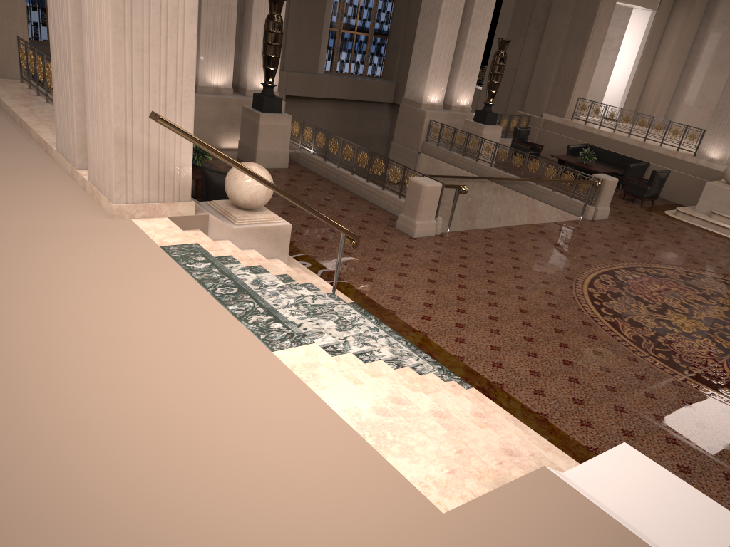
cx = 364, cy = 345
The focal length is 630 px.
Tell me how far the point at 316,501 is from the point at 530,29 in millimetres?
18774

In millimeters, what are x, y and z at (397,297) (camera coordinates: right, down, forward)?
(384, -571, 7433)

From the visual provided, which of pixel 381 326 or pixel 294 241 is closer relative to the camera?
pixel 381 326

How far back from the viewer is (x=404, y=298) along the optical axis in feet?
24.4

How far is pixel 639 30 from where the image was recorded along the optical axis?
1937cm

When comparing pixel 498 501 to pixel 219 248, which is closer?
pixel 498 501

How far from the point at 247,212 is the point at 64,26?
2259 mm

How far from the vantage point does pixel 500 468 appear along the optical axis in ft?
12.2

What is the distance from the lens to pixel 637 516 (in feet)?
11.0

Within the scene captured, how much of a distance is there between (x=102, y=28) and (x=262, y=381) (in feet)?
10.8

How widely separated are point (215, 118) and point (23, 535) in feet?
36.0

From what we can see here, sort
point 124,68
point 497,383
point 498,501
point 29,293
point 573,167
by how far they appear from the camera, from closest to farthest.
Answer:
point 498,501 → point 29,293 → point 124,68 → point 497,383 → point 573,167

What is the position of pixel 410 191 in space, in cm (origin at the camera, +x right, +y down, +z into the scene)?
(69, -230, 942)

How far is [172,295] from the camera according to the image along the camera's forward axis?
4.35 meters

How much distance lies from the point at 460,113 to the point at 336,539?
1494 centimetres

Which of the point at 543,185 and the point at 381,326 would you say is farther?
the point at 543,185

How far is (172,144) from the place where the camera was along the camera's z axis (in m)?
5.45

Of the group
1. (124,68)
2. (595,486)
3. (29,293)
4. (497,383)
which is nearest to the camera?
(595,486)

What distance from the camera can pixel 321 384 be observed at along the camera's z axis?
12.1 ft

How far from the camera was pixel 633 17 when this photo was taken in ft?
63.8

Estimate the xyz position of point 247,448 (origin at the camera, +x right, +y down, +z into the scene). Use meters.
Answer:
(-0.57, 0.50, 3.06)

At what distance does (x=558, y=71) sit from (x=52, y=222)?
1625 cm

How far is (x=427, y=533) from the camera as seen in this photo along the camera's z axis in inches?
109
